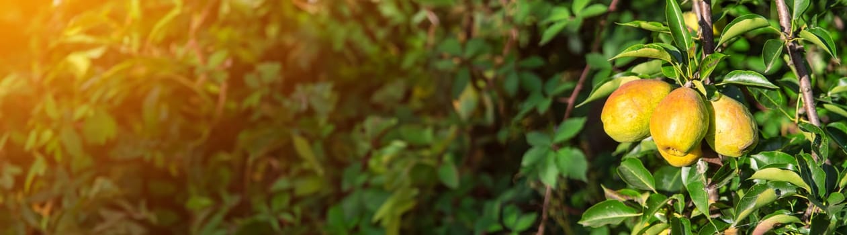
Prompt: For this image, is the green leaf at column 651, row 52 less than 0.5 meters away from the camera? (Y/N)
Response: N

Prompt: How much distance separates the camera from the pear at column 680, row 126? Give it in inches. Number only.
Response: 39.6

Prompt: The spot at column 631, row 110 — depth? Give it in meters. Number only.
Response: 1.076

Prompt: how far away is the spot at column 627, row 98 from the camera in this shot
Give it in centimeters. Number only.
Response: 108.1

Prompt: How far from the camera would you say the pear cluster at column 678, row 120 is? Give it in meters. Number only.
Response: 1.005

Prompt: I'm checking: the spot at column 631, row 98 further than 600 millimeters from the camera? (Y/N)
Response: Y

